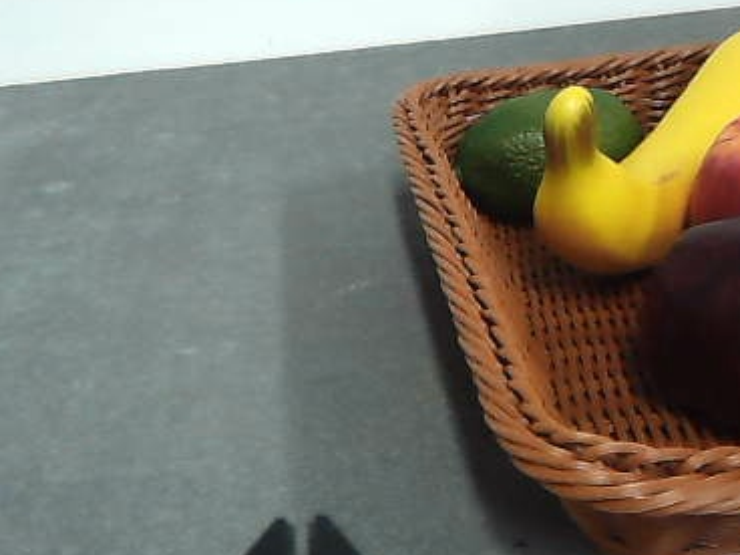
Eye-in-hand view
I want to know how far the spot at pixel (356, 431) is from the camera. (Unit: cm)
32.0 cm
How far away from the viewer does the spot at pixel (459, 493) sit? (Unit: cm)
29.1 cm
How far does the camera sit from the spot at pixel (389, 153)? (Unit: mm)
538 mm
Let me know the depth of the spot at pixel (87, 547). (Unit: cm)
27.7 cm
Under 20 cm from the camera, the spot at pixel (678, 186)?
no
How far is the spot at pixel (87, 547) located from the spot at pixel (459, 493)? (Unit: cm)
11.9 cm
